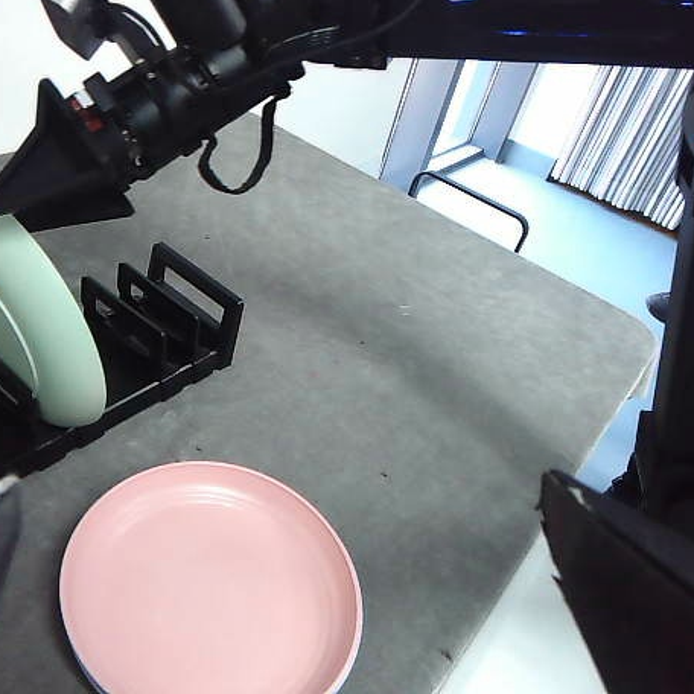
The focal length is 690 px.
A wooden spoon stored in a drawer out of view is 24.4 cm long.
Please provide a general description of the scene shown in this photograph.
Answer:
A robotic workspace is shown, with black mechanical arm parts extending over a table. A round pink plate lies near the bottom of the view, and pale green dishware stands in a black rack at the left. A bright area with a pale blue floor and vertically pleated material is visible in the background.
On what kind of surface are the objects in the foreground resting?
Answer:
They are resting on a grey tabletop with a slightly mottled appearance.
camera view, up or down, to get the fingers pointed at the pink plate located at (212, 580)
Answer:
down
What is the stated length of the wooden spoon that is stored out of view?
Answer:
24.4 cm
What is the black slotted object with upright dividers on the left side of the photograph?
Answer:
A dish rack
